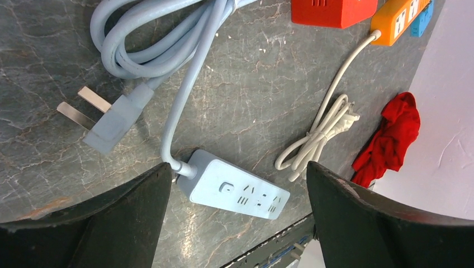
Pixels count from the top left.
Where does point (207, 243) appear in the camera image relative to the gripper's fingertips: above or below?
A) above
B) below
B)
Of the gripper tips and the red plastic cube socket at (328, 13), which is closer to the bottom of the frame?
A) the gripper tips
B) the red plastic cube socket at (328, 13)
A)
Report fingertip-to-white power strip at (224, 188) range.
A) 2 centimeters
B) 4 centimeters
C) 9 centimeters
C)
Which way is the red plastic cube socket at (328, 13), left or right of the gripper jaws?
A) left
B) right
B)
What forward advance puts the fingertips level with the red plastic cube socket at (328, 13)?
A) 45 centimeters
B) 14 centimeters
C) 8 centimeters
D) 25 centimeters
B)
